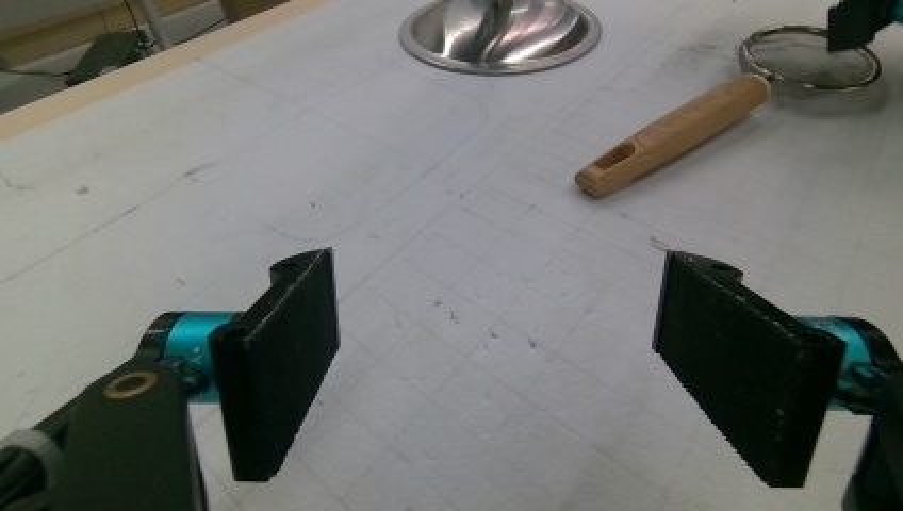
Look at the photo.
Let's figure out how wide the wooden handle is. A rough figure will do. Reply in plain English.
=> The real width of the wooden handle is roughly 2 cm.
At what distance from the camera does the wooden handle appear? A rough figure will do. Reply in plain English.
=> In camera coordinates, the wooden handle has a depth of 22 cm.
